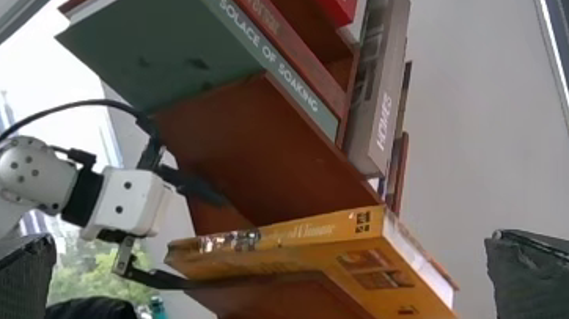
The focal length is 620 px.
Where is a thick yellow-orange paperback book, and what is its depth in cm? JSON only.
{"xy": [324, 252], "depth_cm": 47.9}
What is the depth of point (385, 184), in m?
0.648
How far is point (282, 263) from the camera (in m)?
0.507
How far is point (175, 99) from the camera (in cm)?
57.1
